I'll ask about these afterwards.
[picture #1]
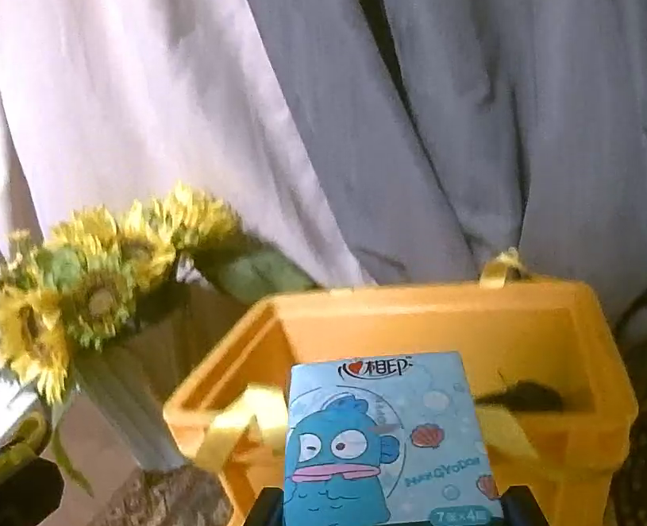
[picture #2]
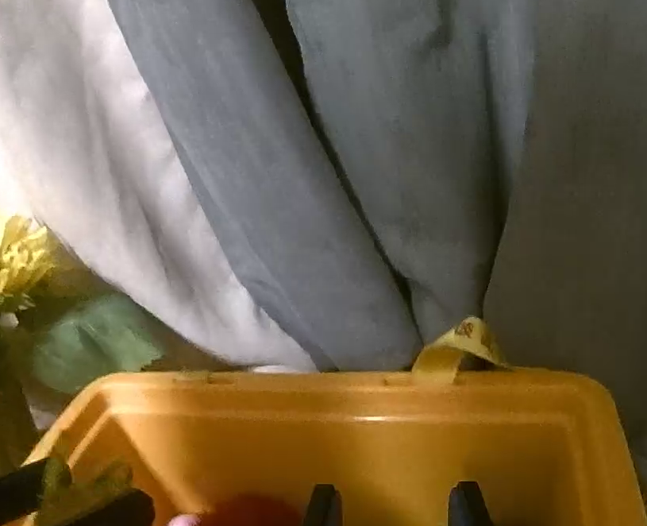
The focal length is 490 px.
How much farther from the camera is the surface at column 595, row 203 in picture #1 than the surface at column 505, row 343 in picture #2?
0.119 m.
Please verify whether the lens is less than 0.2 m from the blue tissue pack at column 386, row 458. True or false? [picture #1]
True.
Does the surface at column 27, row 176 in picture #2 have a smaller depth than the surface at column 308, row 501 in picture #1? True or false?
False.
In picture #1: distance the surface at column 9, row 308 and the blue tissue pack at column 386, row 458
Around 0.363 m.
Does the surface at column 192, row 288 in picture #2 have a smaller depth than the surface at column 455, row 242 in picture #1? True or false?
True.
